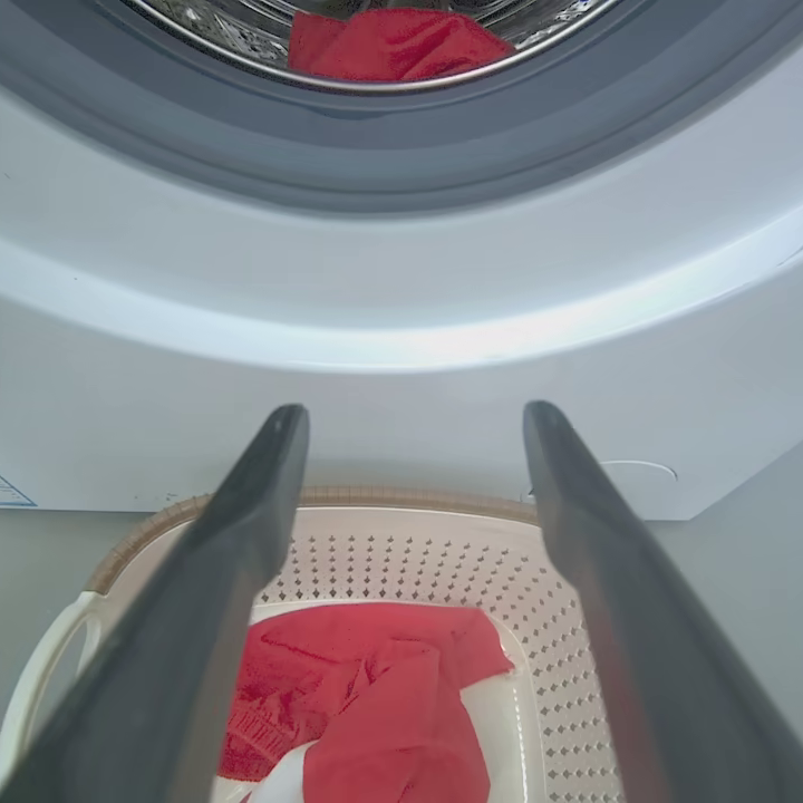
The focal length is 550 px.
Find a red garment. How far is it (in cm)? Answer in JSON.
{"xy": [398, 42], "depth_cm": 27.3}
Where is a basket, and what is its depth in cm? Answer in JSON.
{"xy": [417, 548], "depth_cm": 36.5}
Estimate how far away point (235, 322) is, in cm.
27.0
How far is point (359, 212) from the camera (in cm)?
22.7
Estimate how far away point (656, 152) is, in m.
0.208
